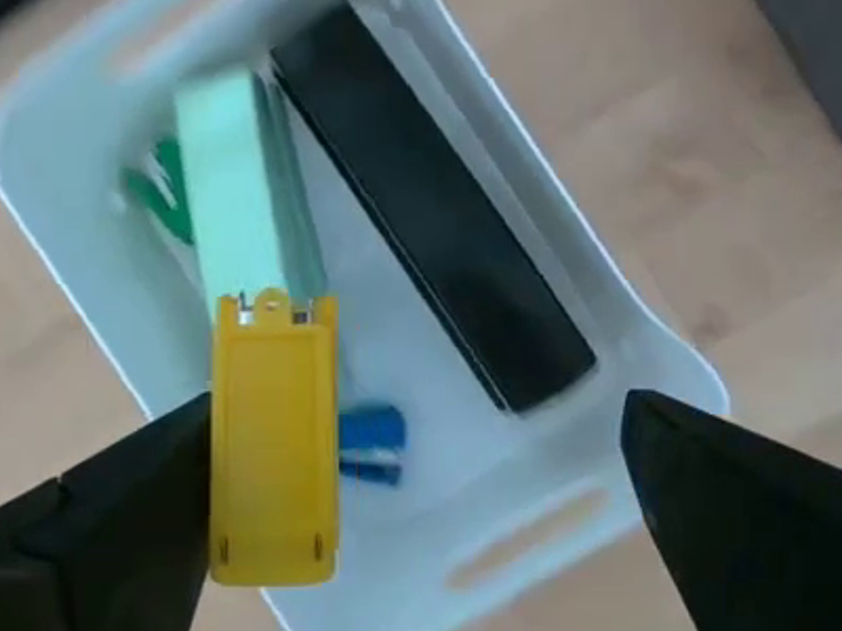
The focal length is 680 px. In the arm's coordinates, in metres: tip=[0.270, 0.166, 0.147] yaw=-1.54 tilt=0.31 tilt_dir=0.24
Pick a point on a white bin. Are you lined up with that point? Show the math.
White bin: at (497, 467)
Spot straight below the gripper: (417, 327)
Gap right in the image: about 0.030 m
Gap up in the image: about -0.054 m
Image right, in the arm's axes = (cos(yaw), sin(yaw)) = (cos(-1.54), sin(-1.54)) = (0.031, -1.000)
Image up, in the arm's axes = (-sin(yaw), cos(yaw)) = (1.000, 0.031)
Move = gap right * image right + gap up * image up = 0.030 * (0.031, -1.000) + (-0.054) * (1.000, 0.031) = (-0.053, -0.032) m
Goal = tip + move = (0.270, 0.166) + (-0.053, -0.032) = (0.217, 0.134) m
Distance to move = sqrt((-0.053)^2 + (-0.032)^2) = 0.062 m
Lined up (within 0.02 m)? 0.062 >= 0.02, so no
